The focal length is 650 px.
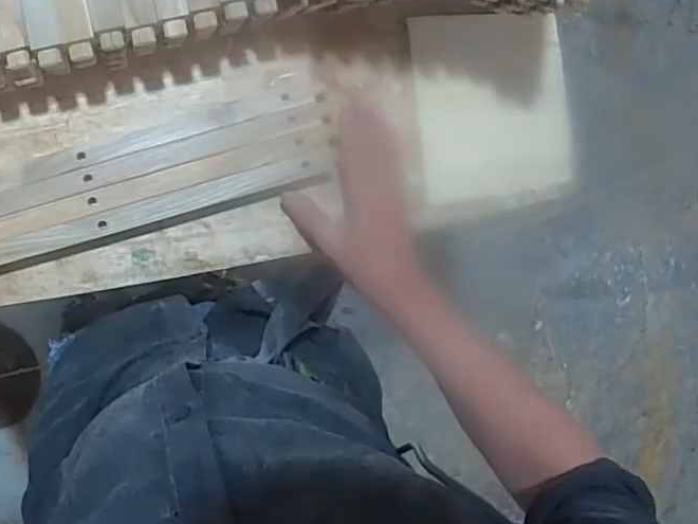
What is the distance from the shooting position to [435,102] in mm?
616

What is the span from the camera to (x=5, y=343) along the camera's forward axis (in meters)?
1.31

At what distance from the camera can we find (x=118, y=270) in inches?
21.65

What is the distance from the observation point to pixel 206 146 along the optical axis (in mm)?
539

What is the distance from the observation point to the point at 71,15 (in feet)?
1.41

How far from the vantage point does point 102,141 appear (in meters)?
0.51

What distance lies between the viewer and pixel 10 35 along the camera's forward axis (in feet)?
1.36

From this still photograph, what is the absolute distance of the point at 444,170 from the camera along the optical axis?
0.62m

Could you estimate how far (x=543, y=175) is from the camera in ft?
2.18
